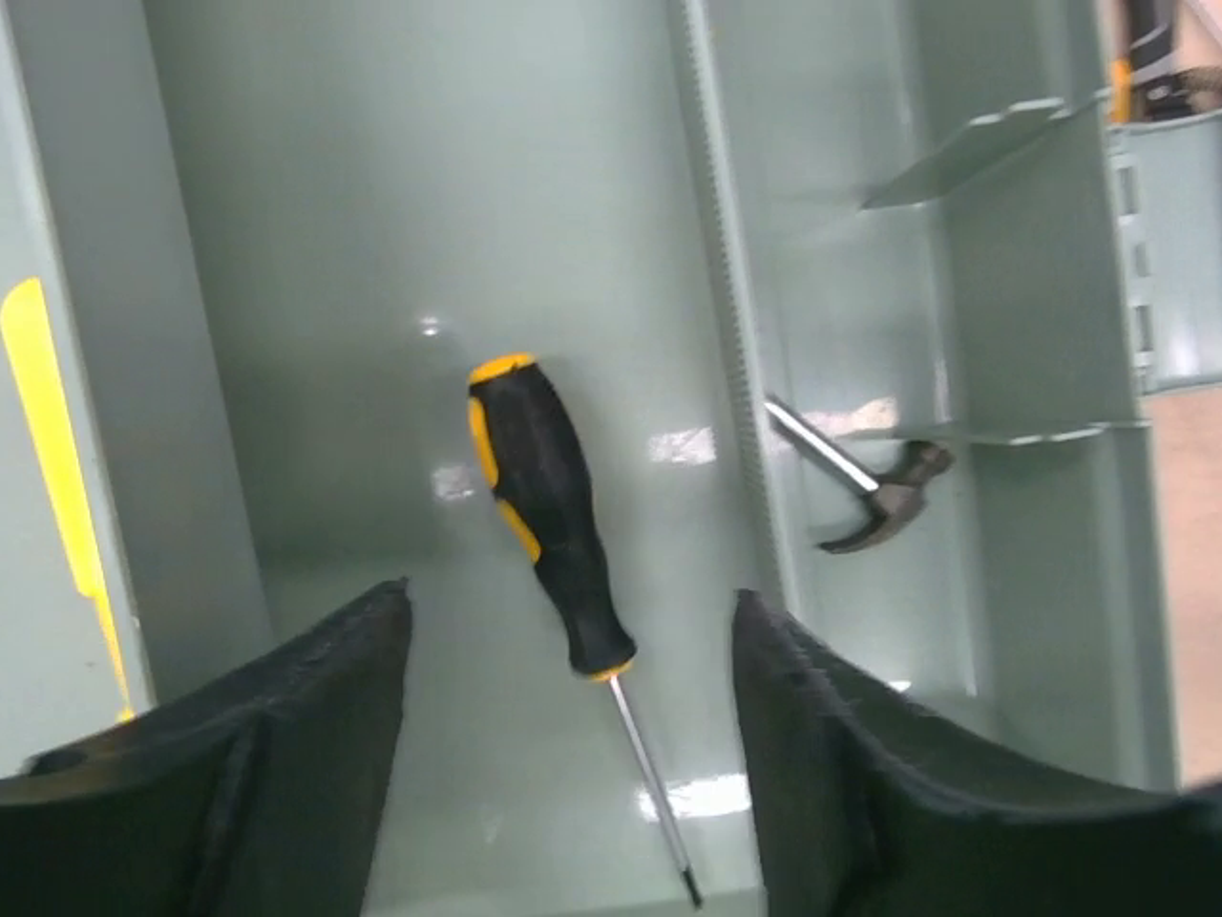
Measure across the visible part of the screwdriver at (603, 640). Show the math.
Physical span ≈ 15.2 cm
Endpoints: (493, 359), (690, 863)
Apparent span = sqrt((690 - 493)^2 + (863 - 359)^2) = 541 px
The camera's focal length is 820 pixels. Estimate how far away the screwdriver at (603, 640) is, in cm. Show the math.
Distance = focal length * physical span / apparent span = 820 * 15.2 / 541 = 23.0 cm
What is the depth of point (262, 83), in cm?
22.0
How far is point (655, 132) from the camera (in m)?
0.22
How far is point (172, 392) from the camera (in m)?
0.14
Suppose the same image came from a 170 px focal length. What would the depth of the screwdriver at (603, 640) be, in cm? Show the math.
Distance = focal length * physical span / apparent span = 170 * 15.2 / 541 = 4.8 cm
